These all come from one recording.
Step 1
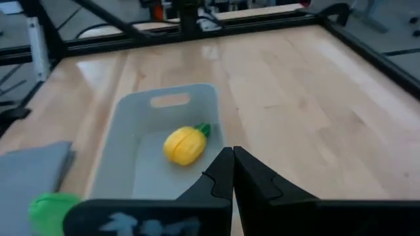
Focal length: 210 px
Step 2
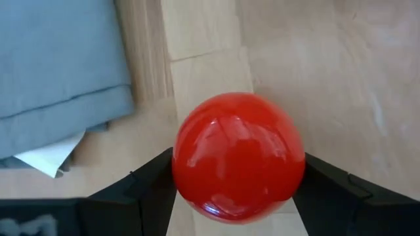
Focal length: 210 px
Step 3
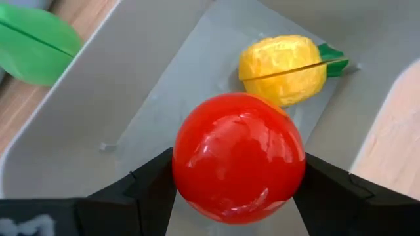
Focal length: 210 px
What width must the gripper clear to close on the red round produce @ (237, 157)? about 5.1 cm
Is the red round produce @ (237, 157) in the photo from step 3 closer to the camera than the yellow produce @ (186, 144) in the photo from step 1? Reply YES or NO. YES
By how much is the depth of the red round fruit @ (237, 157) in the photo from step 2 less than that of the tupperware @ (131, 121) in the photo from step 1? 23.1 cm
